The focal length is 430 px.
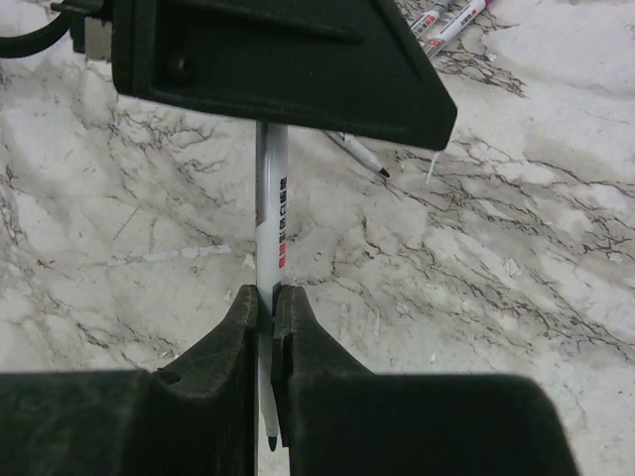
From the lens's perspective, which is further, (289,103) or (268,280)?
(268,280)

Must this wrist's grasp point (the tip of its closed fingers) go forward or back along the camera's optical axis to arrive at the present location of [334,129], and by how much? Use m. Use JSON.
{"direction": "back", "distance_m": 0.033}

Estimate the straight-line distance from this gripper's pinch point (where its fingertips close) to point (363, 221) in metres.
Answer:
0.139

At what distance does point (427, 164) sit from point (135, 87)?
8.50 inches

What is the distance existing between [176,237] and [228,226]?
3.8 centimetres

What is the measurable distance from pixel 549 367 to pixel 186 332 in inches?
8.37

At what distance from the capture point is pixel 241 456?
0.066 metres

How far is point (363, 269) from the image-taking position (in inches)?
10.55

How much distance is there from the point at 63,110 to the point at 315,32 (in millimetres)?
314

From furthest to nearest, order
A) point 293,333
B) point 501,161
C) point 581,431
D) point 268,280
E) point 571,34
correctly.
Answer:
point 571,34 → point 501,161 → point 581,431 → point 268,280 → point 293,333

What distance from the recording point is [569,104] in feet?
0.929

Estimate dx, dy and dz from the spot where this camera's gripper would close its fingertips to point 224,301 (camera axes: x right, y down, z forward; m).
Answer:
(-0.045, 0.022, 0.124)

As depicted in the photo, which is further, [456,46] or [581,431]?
[456,46]

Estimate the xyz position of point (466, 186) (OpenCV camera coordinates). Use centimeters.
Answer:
(9.3, -3.2, 27.5)

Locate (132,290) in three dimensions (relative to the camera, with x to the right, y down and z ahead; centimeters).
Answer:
(-12.5, 3.5, 28.3)

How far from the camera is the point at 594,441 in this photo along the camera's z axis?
22.7 centimetres

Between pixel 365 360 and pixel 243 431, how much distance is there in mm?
193

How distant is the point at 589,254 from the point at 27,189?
38.9cm

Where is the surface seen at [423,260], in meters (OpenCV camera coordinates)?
(0.064, 0.014, 0.265)

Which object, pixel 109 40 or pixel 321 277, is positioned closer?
pixel 109 40

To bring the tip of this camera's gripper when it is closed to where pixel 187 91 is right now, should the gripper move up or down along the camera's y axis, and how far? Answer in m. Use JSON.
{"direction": "up", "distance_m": 0.055}

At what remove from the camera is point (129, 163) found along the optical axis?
31.3cm

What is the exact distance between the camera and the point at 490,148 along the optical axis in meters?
0.281

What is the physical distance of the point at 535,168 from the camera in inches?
10.77

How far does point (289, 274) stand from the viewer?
10.74 inches

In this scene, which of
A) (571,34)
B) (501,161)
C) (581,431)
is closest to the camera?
(581,431)

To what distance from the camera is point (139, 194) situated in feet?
0.998
